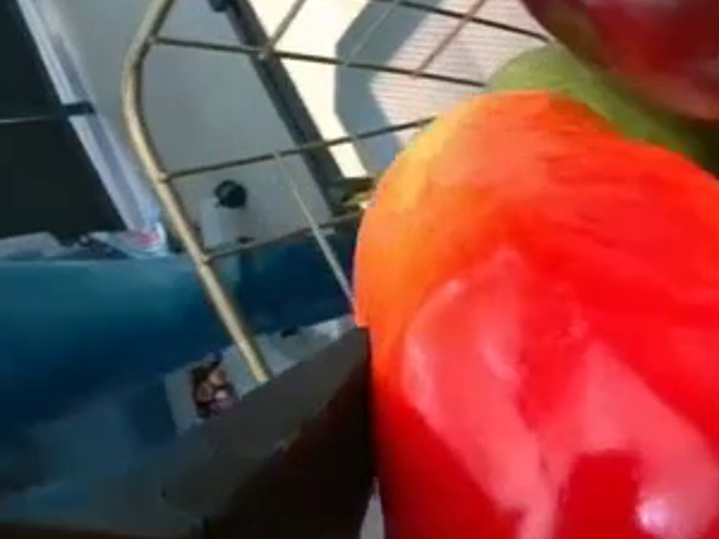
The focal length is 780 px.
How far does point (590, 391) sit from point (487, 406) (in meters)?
0.010

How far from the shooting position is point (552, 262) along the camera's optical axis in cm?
7.8

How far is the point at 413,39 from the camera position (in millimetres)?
300

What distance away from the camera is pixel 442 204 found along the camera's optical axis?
96 mm

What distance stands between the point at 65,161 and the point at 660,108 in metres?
2.256

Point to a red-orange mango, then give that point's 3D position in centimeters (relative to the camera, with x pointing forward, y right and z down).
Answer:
(597, 384), at (7.0, 2.2, 1.1)

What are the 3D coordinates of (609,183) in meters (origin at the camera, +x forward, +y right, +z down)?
(0.087, 0.029, -0.010)

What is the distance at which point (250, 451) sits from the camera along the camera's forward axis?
73mm

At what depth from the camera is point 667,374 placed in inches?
2.76

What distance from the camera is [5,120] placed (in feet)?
7.247

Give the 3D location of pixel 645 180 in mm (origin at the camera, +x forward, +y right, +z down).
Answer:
(87, 34, -10)

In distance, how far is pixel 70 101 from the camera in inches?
91.36

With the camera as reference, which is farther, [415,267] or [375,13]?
[375,13]

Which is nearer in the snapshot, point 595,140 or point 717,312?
point 717,312

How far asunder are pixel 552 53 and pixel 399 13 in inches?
5.04

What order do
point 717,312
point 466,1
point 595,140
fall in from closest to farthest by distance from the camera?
point 717,312, point 595,140, point 466,1

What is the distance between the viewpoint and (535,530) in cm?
7.0
